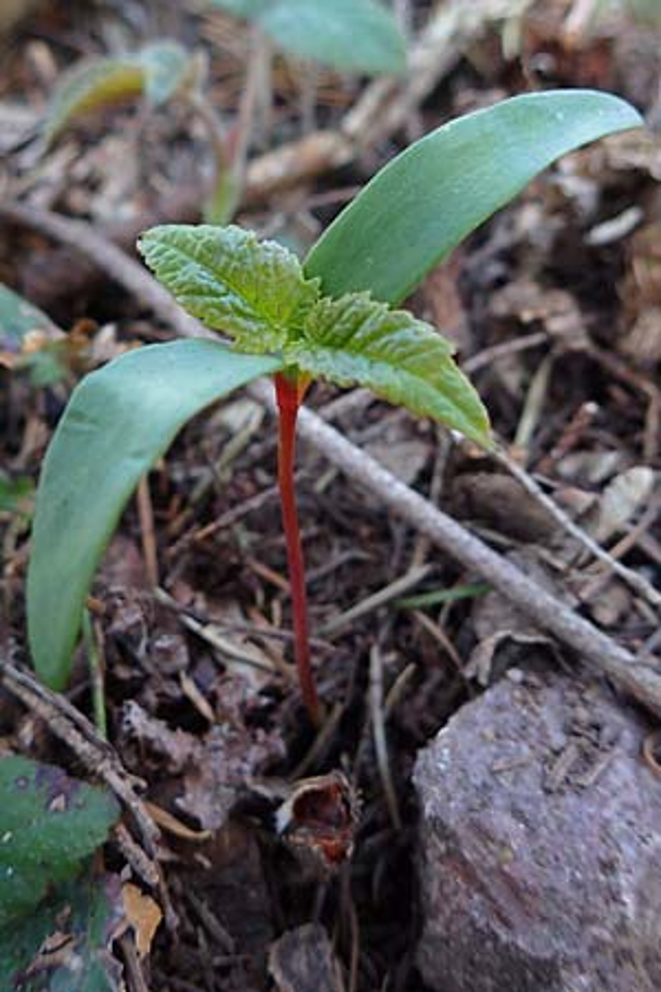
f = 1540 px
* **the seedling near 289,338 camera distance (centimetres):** 17.5
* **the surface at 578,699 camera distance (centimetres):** 19.7
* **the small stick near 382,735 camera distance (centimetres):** 20.6
